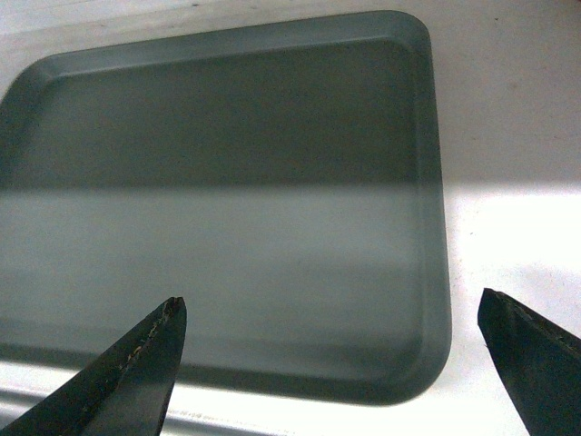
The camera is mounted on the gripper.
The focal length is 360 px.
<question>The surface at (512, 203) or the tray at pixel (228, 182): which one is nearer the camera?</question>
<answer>The surface at (512, 203)</answer>
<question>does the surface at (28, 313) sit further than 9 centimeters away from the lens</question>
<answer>Yep</answer>
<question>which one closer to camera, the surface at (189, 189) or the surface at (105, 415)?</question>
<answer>The surface at (105, 415)</answer>
